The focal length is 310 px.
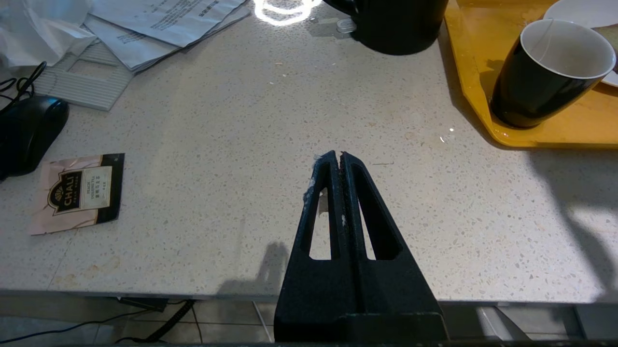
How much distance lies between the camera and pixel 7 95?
0.415 m

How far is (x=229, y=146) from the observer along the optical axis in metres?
0.381

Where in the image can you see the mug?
(545, 72)

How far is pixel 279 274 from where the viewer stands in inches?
12.17

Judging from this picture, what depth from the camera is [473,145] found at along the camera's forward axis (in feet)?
1.251

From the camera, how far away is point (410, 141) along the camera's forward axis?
38.5 cm

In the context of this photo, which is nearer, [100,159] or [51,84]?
[100,159]

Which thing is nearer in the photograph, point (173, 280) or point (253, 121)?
point (173, 280)

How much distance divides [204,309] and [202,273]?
85.8cm

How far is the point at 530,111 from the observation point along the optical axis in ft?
1.164

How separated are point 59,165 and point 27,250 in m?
0.101

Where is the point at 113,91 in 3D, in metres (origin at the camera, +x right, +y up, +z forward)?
(-0.265, 0.114, 0.417)

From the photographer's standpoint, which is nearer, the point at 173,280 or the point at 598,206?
the point at 173,280

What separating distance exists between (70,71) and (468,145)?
0.545 meters

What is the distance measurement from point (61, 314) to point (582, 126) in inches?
42.26

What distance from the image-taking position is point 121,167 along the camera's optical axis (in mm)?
365

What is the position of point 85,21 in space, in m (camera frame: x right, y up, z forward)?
(-0.349, 0.239, 0.482)

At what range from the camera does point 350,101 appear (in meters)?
0.416
